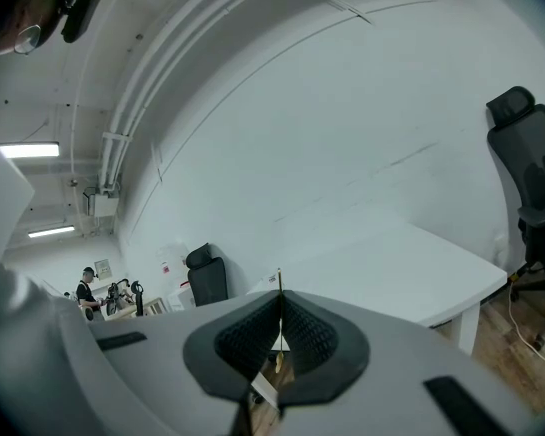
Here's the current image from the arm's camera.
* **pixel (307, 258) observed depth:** 892 millimeters
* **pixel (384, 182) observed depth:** 643 millimeters
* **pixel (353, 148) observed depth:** 695 millimeters
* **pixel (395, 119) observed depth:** 562 millimeters
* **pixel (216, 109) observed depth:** 1122 millimeters
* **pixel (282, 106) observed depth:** 851 millimeters
